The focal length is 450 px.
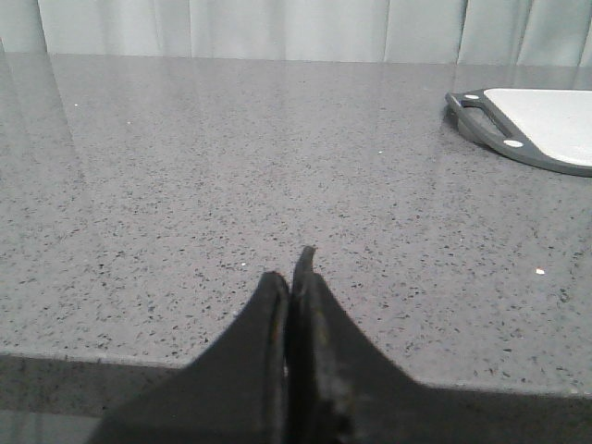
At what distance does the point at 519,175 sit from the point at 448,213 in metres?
0.094

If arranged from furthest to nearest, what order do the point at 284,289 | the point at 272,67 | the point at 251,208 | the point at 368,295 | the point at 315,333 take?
the point at 272,67, the point at 251,208, the point at 368,295, the point at 284,289, the point at 315,333

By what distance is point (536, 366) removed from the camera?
187mm

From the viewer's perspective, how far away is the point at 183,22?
73.2 centimetres

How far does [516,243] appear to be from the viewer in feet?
0.884

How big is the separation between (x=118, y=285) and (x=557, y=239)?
25.1 cm

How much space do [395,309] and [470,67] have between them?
59.8cm

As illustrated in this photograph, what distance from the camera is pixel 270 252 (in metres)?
0.258

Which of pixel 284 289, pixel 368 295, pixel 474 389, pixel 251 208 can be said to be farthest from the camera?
pixel 251 208

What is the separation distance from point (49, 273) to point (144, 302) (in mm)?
62

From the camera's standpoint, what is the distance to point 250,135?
0.430m

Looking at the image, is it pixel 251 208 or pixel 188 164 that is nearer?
pixel 251 208

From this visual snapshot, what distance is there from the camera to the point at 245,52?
2.460 ft

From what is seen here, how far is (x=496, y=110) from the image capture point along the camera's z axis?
0.481 meters

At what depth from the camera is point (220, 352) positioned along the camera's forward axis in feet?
0.255

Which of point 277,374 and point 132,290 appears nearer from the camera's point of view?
point 277,374

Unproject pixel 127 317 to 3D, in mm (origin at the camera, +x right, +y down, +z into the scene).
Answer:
(-78, 54, 211)

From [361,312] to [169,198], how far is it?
0.165 m

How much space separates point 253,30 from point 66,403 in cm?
64.7

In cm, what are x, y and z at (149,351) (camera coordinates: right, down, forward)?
(-6.2, 6.4, 19.3)

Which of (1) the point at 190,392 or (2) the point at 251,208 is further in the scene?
(2) the point at 251,208

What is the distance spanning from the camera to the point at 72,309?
0.709ft

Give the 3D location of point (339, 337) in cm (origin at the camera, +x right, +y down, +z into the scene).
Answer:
(0.8, 2.5, 8.5)
